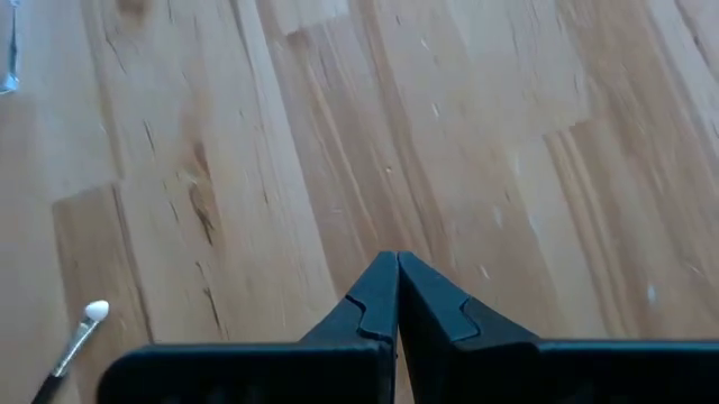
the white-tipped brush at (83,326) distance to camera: 18cm
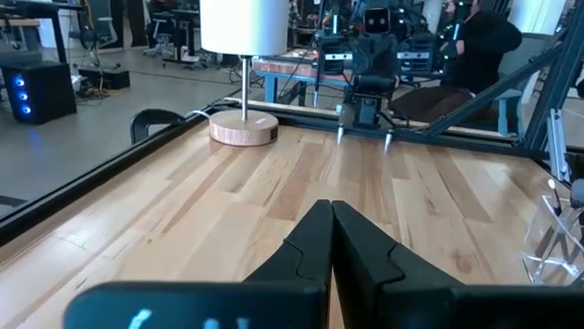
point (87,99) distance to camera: 355cm
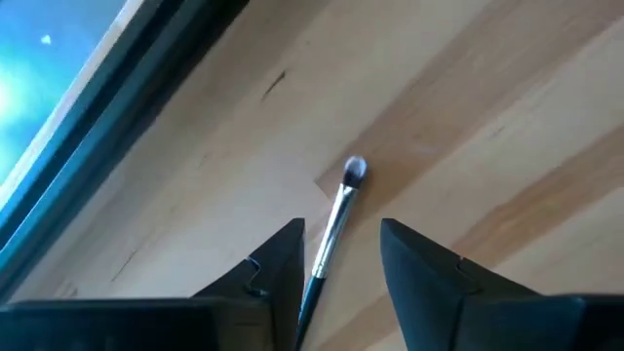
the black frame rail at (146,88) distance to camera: 14cm
